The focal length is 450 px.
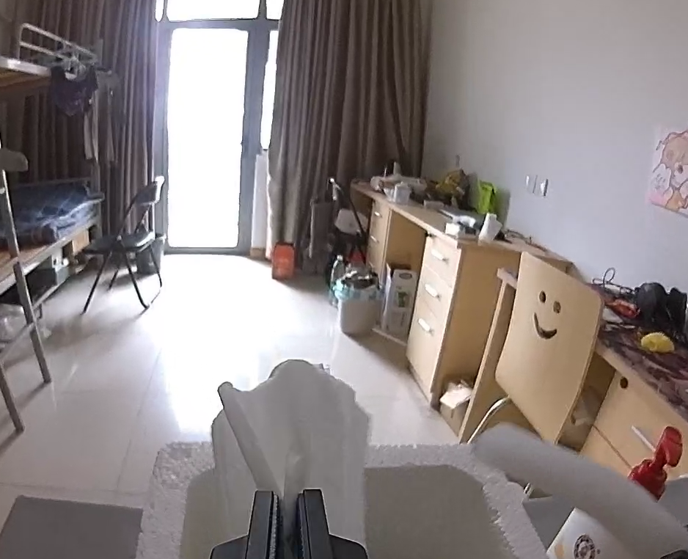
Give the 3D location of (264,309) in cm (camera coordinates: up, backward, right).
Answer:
(-17.6, -270.4, -47.8)

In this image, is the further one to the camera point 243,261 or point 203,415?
point 243,261

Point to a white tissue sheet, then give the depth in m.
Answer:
[294, 433], 0.141 m

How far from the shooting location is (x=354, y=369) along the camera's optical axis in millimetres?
2170

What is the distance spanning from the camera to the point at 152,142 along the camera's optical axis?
3172mm

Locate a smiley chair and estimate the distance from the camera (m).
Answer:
[546,345], 1.090 m

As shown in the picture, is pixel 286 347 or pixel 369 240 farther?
pixel 369 240

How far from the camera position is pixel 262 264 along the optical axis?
11.620 feet

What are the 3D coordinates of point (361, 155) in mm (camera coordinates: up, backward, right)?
(1000, -3555, 160)

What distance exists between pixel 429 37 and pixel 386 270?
7.140 feet

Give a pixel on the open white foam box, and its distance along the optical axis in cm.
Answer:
(437, 500), 21.0 cm

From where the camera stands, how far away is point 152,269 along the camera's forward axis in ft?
9.81

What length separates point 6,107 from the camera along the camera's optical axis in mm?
2743

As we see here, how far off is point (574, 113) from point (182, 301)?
2407 mm

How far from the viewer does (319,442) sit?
14.1 cm

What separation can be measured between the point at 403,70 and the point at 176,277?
239.7 cm

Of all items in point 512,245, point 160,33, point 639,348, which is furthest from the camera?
point 160,33

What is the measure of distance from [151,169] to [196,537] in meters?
3.52

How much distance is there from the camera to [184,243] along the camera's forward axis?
3618 millimetres

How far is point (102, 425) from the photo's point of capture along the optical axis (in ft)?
4.78
